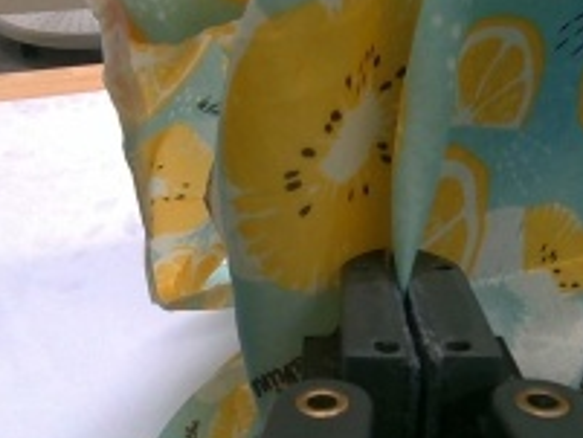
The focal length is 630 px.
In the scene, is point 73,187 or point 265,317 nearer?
point 265,317

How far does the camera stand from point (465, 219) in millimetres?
133

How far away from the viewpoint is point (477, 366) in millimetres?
75

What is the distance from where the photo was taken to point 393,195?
4.01 inches

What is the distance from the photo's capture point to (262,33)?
0.095 m

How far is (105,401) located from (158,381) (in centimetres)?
2.3

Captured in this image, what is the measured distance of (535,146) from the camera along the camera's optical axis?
13.3 cm

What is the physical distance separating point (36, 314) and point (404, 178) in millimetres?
256

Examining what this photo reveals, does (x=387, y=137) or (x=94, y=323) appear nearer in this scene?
(x=387, y=137)

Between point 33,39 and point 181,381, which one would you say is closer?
point 181,381

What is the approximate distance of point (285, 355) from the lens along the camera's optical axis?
0.118 m

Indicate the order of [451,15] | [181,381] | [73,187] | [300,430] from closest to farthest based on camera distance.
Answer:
[300,430] < [451,15] < [181,381] < [73,187]

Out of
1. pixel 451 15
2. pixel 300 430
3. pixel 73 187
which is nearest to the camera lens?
pixel 300 430

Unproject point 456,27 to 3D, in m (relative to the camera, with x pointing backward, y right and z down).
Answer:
(-0.096, 0.025, -0.029)

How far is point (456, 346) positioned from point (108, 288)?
0.271m

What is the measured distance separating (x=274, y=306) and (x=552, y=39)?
0.077 metres

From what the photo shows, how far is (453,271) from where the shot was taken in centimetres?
10.1

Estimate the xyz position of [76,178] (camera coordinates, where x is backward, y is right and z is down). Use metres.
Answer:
(-0.404, -0.133, -0.024)

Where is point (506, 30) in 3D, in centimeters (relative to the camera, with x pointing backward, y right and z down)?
(-10.8, 3.7, -3.2)

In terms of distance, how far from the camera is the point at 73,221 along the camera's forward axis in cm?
36.8

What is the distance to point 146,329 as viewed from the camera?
302 millimetres

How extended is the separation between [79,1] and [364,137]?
1.519m
